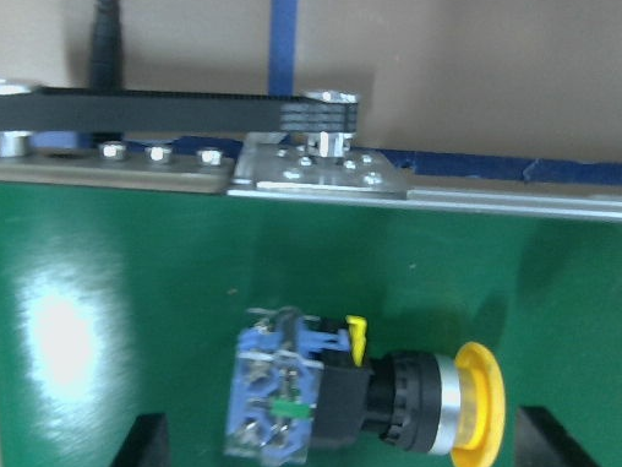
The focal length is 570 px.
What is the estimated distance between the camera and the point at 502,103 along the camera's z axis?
258 millimetres

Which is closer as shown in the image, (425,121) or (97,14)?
(97,14)

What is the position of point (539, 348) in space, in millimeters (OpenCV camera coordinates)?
(83, 42, 212)

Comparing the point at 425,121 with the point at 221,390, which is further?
the point at 425,121

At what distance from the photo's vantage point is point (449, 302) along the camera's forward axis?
0.205m

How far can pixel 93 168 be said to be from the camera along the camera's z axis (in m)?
0.183

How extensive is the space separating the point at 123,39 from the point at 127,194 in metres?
0.089

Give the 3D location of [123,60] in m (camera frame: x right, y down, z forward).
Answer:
(-0.081, -0.075, 0.241)

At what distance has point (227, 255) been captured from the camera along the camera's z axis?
0.195 meters

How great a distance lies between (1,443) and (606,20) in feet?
0.987

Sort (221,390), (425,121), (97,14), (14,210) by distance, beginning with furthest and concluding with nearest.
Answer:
(425,121)
(97,14)
(221,390)
(14,210)

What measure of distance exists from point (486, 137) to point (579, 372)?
0.353 ft

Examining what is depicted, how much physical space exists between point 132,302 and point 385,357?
91mm

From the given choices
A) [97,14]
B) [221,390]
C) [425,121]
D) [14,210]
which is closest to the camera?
[14,210]

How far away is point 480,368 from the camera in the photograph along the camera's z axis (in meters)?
0.198

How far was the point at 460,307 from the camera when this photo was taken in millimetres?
205

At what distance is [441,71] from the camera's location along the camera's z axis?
25.2cm

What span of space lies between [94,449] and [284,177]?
125mm

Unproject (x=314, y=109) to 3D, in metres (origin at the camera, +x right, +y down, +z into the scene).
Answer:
(0.001, -0.045, 0.207)

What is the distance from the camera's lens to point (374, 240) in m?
0.197

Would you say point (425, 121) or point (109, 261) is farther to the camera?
point (425, 121)

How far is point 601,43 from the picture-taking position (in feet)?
0.827

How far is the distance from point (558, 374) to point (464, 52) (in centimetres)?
13.8
